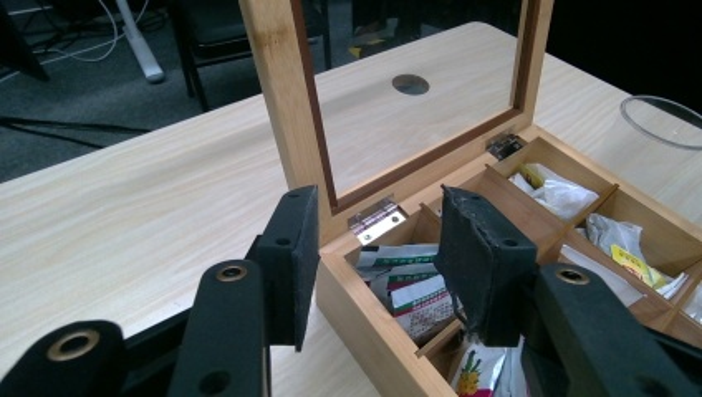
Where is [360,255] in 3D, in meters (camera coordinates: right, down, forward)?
(0.005, 0.032, 0.205)

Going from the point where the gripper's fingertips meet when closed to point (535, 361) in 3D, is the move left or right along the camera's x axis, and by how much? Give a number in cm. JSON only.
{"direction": "right", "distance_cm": 2.7}

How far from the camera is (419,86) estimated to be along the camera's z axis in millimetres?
230

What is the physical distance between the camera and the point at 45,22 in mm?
1687

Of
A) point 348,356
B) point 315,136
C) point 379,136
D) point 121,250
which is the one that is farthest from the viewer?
point 121,250

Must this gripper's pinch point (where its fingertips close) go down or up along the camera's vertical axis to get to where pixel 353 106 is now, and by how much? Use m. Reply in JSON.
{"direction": "up", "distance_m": 0.060}

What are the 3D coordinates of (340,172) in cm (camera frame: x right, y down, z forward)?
(-0.7, -1.6, 21.7)

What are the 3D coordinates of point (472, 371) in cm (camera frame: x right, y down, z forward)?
(6.4, 9.1, 18.8)

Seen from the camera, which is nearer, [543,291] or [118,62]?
[543,291]

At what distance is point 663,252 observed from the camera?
10.18 inches

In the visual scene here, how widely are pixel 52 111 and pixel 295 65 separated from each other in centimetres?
162.3

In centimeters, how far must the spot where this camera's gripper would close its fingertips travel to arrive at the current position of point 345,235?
11.2

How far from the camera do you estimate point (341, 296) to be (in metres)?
0.21

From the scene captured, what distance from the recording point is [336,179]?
216 millimetres

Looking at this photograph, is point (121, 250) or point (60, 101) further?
point (60, 101)

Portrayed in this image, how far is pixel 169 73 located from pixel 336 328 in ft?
5.29

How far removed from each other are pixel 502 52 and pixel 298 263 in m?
0.26

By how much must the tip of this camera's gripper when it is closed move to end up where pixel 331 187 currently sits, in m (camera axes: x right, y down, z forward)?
(-0.020, -0.014, 0.092)

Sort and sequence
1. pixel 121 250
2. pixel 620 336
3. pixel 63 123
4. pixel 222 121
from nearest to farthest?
pixel 620 336, pixel 121 250, pixel 222 121, pixel 63 123

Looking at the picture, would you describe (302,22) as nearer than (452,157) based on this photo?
Yes

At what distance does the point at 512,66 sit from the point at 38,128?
1.59m

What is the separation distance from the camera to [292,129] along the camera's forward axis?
6.82 inches

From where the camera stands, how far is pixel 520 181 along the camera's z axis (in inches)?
11.85

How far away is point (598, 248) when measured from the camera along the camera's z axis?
0.743 feet

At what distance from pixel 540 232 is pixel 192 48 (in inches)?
39.74

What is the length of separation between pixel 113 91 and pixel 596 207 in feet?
5.52

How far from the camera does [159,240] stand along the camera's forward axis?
29.7cm
